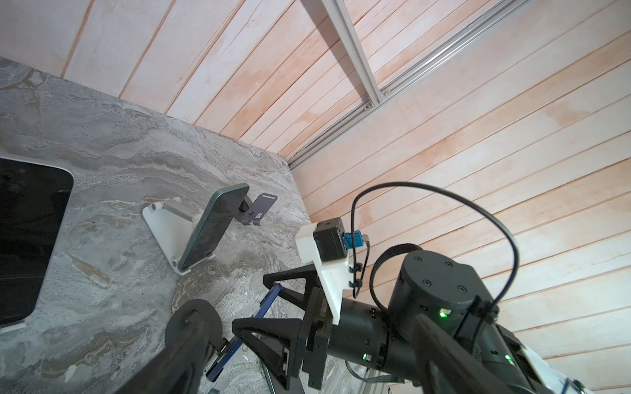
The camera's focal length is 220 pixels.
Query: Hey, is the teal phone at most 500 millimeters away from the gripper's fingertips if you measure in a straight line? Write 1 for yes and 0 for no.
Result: 1
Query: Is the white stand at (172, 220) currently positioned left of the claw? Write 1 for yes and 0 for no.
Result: 1
